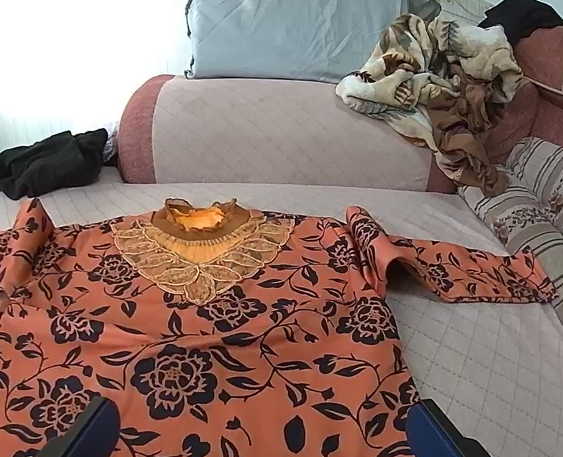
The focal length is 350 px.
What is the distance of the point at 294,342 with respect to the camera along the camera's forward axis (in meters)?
0.325

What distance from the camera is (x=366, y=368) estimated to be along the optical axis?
0.286 meters

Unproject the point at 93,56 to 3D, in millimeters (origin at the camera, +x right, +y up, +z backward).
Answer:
(-535, 547, -835)

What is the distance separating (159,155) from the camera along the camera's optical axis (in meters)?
0.704

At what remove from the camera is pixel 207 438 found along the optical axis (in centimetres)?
22.3

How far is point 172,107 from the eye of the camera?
2.299 feet

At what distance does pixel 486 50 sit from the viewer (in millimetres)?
580

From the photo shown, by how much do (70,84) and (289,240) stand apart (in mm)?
890

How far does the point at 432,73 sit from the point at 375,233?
59.0 centimetres

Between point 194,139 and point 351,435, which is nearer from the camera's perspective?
point 351,435

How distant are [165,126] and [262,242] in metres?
0.390

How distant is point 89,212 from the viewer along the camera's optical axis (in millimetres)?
561

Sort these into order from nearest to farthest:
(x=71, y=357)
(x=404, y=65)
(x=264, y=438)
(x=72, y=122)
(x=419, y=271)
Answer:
(x=264, y=438) → (x=71, y=357) → (x=419, y=271) → (x=404, y=65) → (x=72, y=122)

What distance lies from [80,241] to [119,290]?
15.2 cm

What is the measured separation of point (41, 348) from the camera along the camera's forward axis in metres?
0.274

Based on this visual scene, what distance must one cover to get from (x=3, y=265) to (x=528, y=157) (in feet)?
3.422

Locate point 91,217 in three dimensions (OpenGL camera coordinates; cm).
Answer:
(-32.9, 3.1, -54.5)

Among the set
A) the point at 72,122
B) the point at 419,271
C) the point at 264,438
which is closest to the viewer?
the point at 264,438

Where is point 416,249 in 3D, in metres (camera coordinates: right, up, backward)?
(0.206, -0.025, -0.502)

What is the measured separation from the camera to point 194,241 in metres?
0.478

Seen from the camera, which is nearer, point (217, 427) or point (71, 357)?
point (217, 427)

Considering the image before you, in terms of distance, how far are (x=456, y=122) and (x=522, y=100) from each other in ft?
0.713
